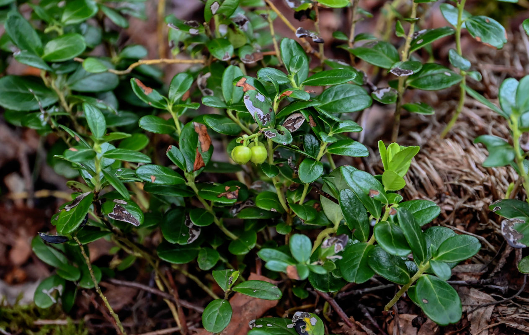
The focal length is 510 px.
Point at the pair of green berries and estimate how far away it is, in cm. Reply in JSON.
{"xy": [249, 153], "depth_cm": 17.2}
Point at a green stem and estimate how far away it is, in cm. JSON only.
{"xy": [98, 289], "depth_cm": 19.8}
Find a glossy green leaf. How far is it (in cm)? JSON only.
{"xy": [434, 78], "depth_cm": 21.0}
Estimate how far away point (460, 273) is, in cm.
20.0
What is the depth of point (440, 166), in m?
0.236
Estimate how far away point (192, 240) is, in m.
0.199
